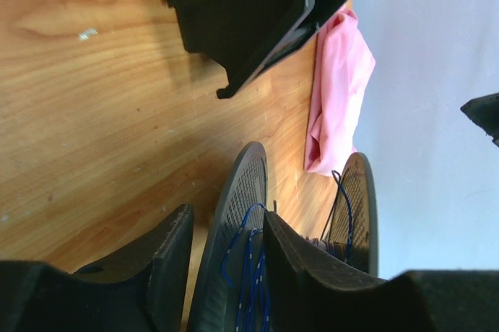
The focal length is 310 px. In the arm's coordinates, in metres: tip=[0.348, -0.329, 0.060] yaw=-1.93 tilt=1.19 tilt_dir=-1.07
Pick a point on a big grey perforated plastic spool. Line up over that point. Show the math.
Big grey perforated plastic spool: pixel (243, 191)
Going straight down, the gripper lands at: (152, 203)
Error right in the picture ≈ 0.043 m
Error up in the picture ≈ 0.005 m
Picture right, in the arm's axes = (cos(yaw), sin(yaw)) = (cos(-1.93), sin(-1.93)) = (-0.352, -0.936)
Picture up, in the arm's axes = (-sin(yaw), cos(yaw)) = (0.936, -0.352)
Move = error right × picture right + error up × picture up = 0.043 × (-0.352, -0.936) + 0.005 × (0.936, -0.352) = (-0.010, -0.042) m
Goal = tip + move = (0.348, -0.329) + (-0.010, -0.042) = (0.338, -0.371) m
Distance to move = √((-0.010)² + (-0.042)²) = 0.043 m
Already lined up (within 0.02 m)? 0.043 ≥ 0.02, so no
